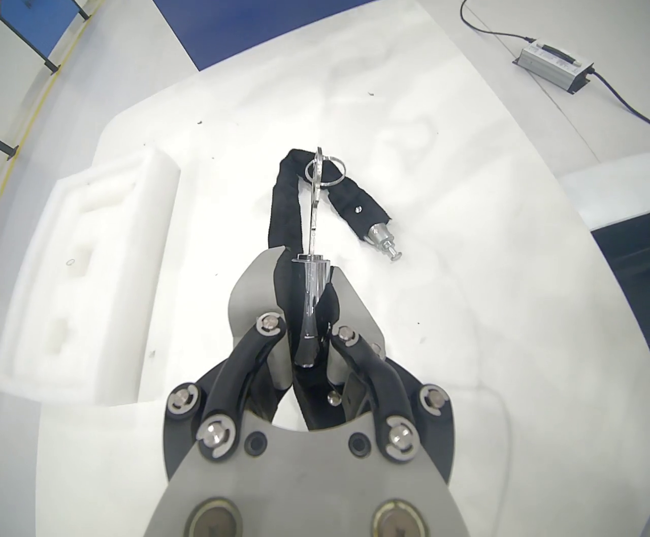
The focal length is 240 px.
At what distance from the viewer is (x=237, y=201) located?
286 mm

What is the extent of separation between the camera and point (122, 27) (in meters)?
2.351

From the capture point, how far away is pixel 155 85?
166.6 centimetres

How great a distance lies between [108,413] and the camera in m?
0.237

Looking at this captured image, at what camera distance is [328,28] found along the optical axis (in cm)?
35.6

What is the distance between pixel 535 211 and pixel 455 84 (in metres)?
0.175

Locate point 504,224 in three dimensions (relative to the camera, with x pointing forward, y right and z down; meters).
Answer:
(0.197, 0.162, -0.041)

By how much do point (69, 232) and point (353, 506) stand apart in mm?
438

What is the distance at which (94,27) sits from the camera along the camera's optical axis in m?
2.749

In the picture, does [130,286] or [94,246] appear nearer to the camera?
[130,286]

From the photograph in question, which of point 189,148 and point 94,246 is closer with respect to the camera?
point 94,246

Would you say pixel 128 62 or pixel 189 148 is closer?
pixel 189 148

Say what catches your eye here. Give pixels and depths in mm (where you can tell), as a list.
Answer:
- chrome lock cylinder [310, 304]: 109 mm
- power adapter [551, 57]: 831 mm
- key [315, 202]
- white table [482, 304]: 182 mm

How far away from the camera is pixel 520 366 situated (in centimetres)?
16.3

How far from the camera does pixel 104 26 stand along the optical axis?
2593mm

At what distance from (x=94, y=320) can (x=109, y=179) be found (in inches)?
8.01

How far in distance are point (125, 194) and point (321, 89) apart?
289 mm

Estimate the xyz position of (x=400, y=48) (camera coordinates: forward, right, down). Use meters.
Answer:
(0.301, 0.117, -0.294)
